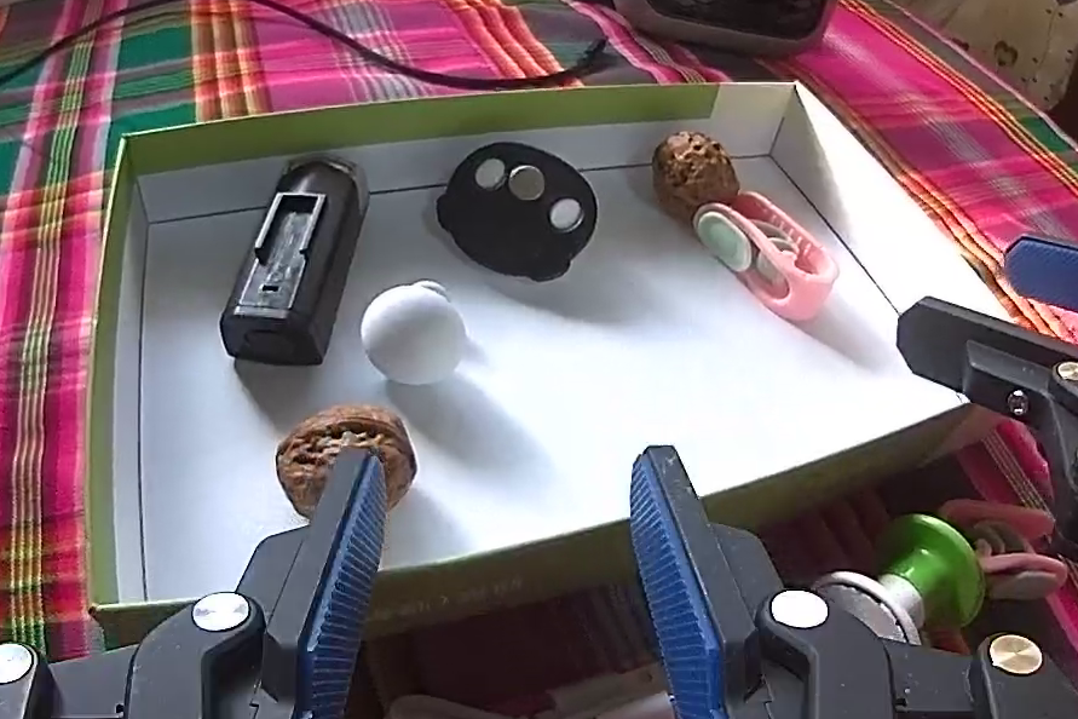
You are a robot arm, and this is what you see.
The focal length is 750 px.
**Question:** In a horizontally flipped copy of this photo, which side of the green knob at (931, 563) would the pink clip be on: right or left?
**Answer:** right

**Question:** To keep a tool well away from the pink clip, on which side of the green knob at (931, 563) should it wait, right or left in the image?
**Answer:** right

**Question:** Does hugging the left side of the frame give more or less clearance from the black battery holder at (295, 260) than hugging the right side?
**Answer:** less

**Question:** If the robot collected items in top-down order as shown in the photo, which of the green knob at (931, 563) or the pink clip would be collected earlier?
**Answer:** the pink clip

